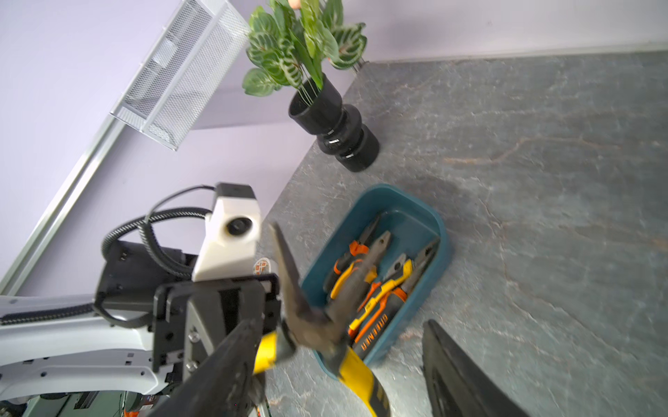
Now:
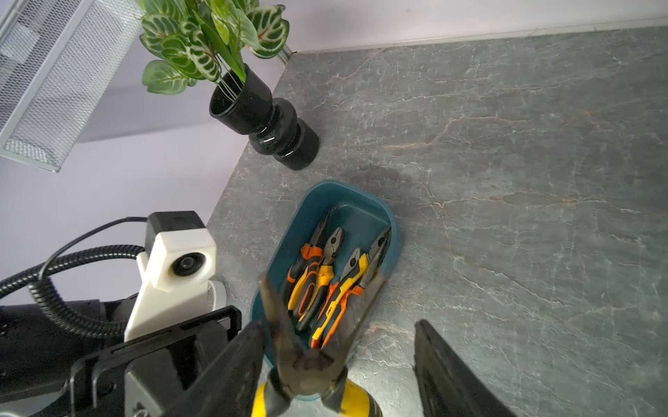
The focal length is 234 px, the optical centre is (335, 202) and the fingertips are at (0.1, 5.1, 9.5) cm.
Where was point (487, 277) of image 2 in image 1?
[544, 310]
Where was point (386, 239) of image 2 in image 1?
[434, 250]
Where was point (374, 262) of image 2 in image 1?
[418, 270]
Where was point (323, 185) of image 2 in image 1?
[378, 188]
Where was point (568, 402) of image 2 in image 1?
out of view
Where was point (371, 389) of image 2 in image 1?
[399, 391]
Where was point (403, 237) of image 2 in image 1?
[452, 251]
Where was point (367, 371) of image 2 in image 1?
[397, 374]
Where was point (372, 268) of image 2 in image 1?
[415, 275]
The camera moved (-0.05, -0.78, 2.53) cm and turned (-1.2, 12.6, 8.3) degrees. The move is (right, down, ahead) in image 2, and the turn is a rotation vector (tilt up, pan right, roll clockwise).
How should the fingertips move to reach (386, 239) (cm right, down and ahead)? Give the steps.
Match in image 1: (434, 250)
Lens distortion: small
With the camera's turn undone = (434, 250) rotated by (1.2, -12.6, -8.3) degrees = (383, 232)
Disparity in y = 232 − 239 = -7 px, too small to triangulate
Depth by eye ≈ 31.7 cm
Right of the camera ≈ 6.9 cm
Down from the camera ≈ 4.6 cm
From the fingertips = (right, down, depth) − fingertips = (6.9, 4.6, 31.7) − (0.1, 5.1, 9.5) = (6.8, -0.5, 22.2) cm
Between the fingers? no
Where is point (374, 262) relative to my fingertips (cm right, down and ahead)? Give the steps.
Match in image 1: (418, 270)
Lens distortion: small
With the camera's turn undone = (418, 270) rotated by (1.2, -12.6, -8.3) degrees = (371, 253)
Disparity in y = 253 − 262 = -9 px, too small to triangulate
Depth by eye ≈ 30.8 cm
Right of the camera ≈ 5.1 cm
Down from the camera ≈ 7.3 cm
From the fingertips = (right, down, depth) − fingertips = (5.1, 7.3, 30.8) − (0.1, 5.1, 9.5) = (5.0, 2.2, 21.3) cm
Between the fingers? no
